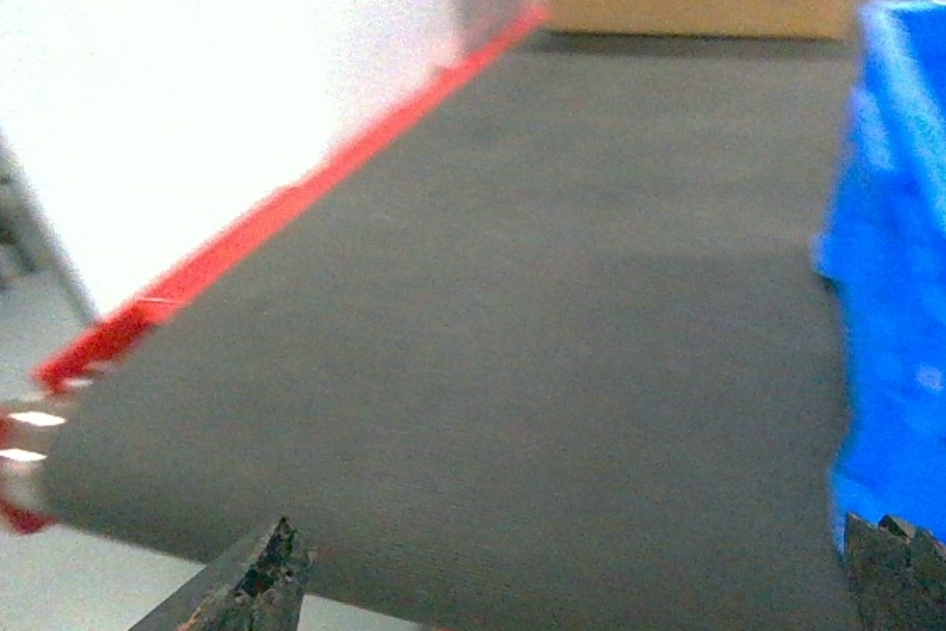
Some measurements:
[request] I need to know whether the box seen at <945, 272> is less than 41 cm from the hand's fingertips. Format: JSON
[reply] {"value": true}
